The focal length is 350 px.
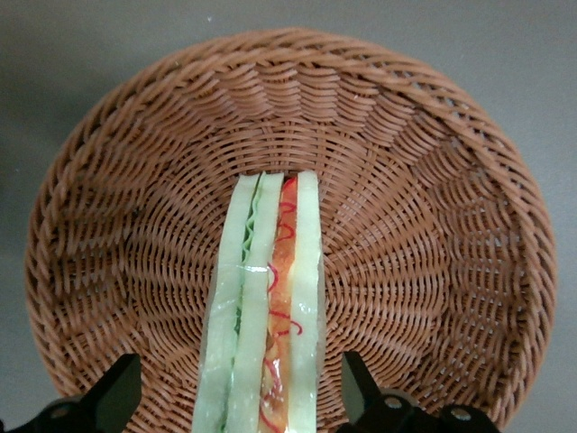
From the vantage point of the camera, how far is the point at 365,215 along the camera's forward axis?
8.56 inches

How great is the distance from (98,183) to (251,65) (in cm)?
10.7

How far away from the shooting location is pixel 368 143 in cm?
20.9

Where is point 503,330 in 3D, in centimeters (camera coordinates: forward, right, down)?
(20.1, 12.3, 6.3)

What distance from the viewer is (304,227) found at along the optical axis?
0.177 metres

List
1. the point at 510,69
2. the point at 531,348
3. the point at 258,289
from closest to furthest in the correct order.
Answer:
the point at 258,289
the point at 531,348
the point at 510,69

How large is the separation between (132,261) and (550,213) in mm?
281

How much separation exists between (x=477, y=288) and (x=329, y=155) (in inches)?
4.81

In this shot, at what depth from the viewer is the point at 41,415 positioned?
3.72 inches

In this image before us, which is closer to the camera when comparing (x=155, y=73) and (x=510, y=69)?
(x=155, y=73)

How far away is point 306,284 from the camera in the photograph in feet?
0.531

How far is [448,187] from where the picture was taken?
20.2 cm

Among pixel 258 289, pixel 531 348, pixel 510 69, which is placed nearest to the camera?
pixel 258 289

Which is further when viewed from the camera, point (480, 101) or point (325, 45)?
point (480, 101)

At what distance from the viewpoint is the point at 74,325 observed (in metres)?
0.212

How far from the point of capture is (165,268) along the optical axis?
0.232 metres

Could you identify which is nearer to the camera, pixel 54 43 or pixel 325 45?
pixel 325 45

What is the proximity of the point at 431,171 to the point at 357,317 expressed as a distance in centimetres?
10.5

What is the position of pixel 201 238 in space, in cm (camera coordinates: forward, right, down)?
(22.6, -5.8, 1.1)

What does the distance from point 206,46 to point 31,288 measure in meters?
0.164

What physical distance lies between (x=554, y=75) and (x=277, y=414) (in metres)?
0.248

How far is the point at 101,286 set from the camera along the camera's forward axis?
0.736 feet

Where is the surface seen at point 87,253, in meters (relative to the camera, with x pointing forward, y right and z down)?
(0.211, -0.124, 0.019)
